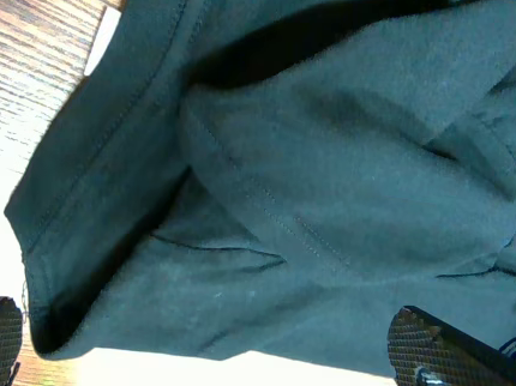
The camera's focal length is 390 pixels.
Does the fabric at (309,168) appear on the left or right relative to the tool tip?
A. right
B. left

A

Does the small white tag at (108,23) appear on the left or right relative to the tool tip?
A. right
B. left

B

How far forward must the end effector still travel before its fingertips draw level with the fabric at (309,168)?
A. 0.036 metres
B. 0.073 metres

B

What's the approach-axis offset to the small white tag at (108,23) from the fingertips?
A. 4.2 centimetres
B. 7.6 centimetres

B

